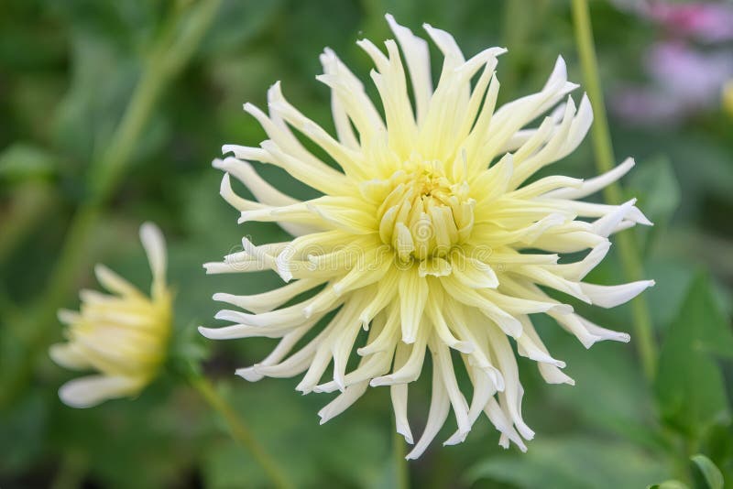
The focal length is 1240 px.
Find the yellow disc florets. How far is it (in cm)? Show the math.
Pixel: (424, 211)
Endpoints: (422, 259), (426, 161)
Apparent size = √((426 − 422)² + (259 − 161)²) = 98 px
Actual size ≈ 3.1 cm
Depth = focal length × actual size ÷ apparent size = 1240 × 3.1 ÷ 98 = 39.2 cm
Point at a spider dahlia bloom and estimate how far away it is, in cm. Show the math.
Pixel: (423, 235)
Endpoints: (240, 371), (588, 125)
Apparent size = √((588 − 240)² + (371 − 125)²) = 426 px
Actual size ≈ 13.3 cm
Depth = focal length × actual size ÷ apparent size = 1240 × 13.3 ÷ 426 = 38.7 cm
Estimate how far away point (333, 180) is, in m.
0.396
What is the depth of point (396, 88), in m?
0.392
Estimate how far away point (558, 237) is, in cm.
38.4
